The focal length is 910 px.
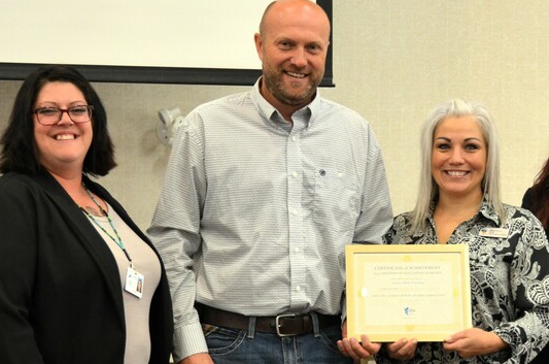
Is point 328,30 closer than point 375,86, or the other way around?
point 328,30

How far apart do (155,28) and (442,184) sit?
57.3 inches

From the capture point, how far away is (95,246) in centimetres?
204

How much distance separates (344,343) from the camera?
2.25 meters

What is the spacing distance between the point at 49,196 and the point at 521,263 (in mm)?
1155

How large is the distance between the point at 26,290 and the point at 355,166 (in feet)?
3.09

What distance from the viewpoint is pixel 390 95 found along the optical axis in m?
3.86

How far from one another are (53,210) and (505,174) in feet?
8.03

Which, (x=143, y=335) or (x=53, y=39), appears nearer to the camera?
(x=143, y=335)

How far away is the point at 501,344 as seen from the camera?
7.14 ft

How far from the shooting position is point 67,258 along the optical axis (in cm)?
200

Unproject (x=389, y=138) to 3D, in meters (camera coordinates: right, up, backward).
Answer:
(0.49, 0.18, -3.86)

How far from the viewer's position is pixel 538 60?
3948 mm

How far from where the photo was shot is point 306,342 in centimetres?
229

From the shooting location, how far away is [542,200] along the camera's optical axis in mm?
2682

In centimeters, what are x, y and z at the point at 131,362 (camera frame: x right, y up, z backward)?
(-33, -42, -213)

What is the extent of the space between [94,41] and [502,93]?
1752 mm

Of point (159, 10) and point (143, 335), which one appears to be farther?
point (159, 10)

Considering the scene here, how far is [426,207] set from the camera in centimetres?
242

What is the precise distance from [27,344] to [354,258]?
0.83 metres

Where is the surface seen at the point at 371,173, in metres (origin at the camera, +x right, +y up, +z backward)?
(0.27, 0.02, -2.50)
